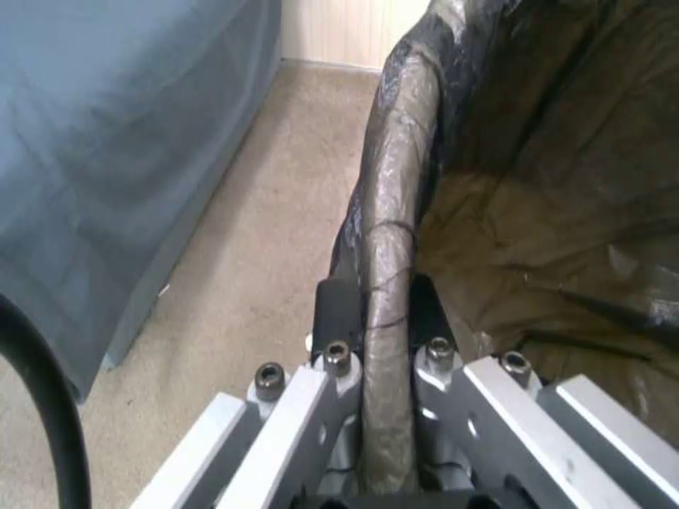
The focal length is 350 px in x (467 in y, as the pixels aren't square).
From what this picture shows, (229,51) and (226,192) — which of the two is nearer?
(229,51)

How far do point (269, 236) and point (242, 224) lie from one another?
6.2 cm

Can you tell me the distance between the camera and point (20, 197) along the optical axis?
0.309 meters

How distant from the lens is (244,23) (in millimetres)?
632

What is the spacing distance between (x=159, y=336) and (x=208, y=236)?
16.9 centimetres

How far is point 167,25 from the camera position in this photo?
46.4 centimetres

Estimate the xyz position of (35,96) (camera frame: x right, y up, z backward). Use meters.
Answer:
(-0.312, 0.124, -0.348)

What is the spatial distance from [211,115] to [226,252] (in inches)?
7.41

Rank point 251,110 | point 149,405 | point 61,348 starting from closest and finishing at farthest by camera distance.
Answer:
point 61,348 < point 149,405 < point 251,110

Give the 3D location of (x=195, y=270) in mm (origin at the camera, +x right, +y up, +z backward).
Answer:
(-266, -17, -634)

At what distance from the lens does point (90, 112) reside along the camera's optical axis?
0.362m

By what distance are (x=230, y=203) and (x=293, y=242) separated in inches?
6.29

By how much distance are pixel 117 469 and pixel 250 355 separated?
0.689 ft

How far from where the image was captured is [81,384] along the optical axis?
1.229 feet

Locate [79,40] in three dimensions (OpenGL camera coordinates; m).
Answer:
(-0.317, 0.199, -0.414)

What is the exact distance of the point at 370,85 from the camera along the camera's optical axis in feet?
3.182

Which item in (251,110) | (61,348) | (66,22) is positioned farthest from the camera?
(251,110)

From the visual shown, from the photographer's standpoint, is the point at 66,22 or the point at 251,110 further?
the point at 251,110

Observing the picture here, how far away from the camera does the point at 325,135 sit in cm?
84.3

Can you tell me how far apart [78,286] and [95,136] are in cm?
12.1

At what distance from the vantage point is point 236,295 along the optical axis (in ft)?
1.976

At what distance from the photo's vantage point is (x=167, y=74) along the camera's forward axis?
0.452m

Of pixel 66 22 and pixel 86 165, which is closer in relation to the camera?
pixel 86 165
